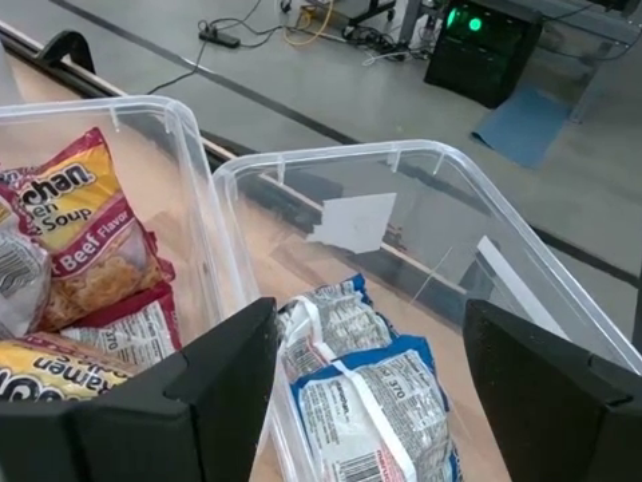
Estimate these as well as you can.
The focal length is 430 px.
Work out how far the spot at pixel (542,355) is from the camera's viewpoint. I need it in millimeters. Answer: around 72 mm
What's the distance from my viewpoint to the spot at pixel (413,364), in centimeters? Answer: around 29.4 cm
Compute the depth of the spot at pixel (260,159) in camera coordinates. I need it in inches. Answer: around 11.1 in
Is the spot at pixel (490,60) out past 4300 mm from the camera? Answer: no
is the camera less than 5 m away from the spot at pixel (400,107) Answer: yes
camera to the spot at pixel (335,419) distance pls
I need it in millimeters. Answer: around 260 mm
